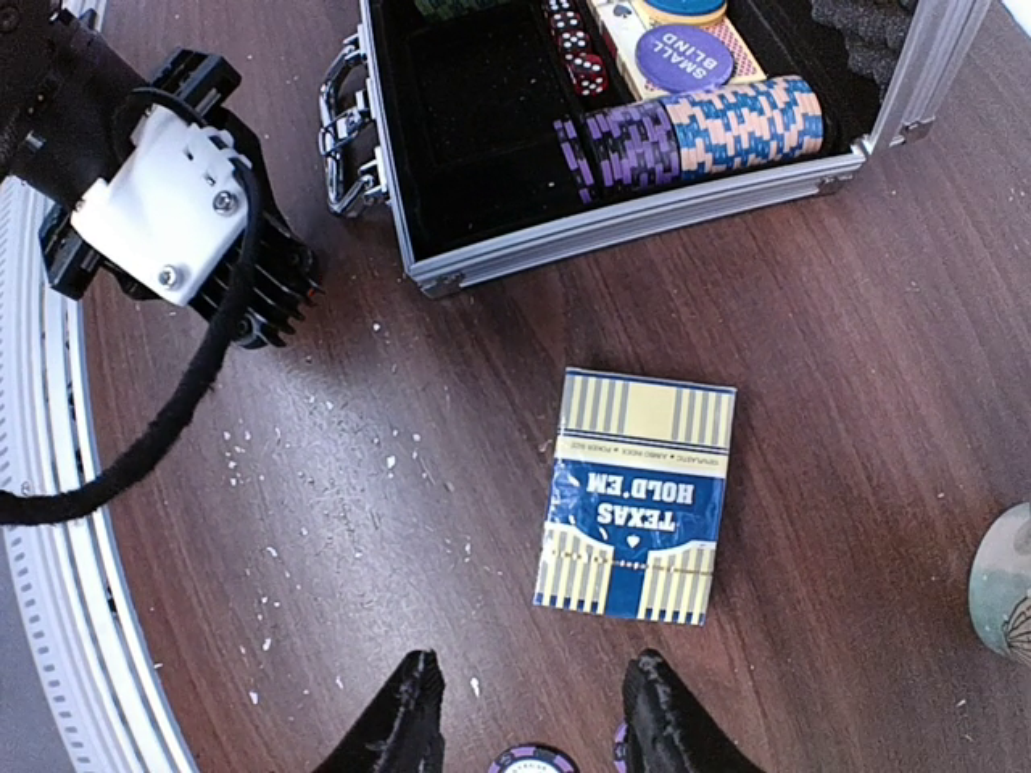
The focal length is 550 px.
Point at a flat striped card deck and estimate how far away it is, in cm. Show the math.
Location: (637, 493)
Edges: (619, 616), (652, 380)
Size in the image = sqrt((652 - 619)^2 + (616 - 380)^2) = 238 px
Physical size ≈ 8.9 cm
Distance = focal length * physical size / size in the image = 550 * 8.9 / 238 = 20.6 cm
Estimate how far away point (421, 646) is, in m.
0.21
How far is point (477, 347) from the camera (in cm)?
23.5
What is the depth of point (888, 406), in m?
0.20
